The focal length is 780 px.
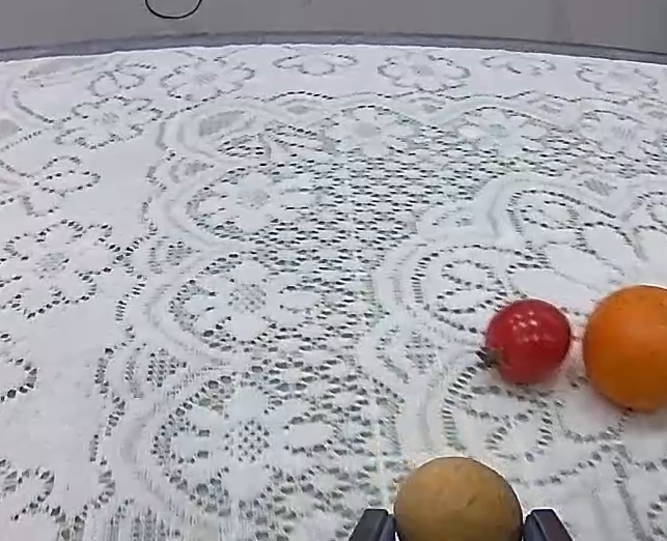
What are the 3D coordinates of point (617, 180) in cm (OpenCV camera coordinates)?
(15.1, -5.0, 39.7)

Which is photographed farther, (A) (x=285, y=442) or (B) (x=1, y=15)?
(B) (x=1, y=15)

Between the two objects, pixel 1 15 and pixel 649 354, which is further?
pixel 1 15

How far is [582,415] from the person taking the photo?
0.862 feet

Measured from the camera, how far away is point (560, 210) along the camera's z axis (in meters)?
0.370

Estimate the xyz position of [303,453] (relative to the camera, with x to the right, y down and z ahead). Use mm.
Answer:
(-11, 60, 250)

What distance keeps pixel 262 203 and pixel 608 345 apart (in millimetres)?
183

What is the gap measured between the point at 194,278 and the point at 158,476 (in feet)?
0.340

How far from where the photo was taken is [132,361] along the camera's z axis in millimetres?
282

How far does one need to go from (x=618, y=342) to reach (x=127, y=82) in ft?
1.200

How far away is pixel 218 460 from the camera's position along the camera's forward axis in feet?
0.815

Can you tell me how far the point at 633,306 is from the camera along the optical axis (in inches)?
10.07

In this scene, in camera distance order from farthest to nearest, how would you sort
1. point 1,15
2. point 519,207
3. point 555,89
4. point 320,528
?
point 1,15 > point 555,89 > point 519,207 > point 320,528

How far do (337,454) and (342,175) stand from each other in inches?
6.98

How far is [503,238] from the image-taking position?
1.148 feet

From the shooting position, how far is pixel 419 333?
11.66 inches

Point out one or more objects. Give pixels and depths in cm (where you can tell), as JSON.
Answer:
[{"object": "small tan round fruit", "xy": [457, 516], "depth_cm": 14.4}, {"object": "red tomato", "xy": [528, 340], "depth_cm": 26.5}, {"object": "white lace cloth", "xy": [151, 297]}, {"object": "orange", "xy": [645, 345], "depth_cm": 24.7}]

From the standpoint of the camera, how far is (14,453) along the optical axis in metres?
0.249
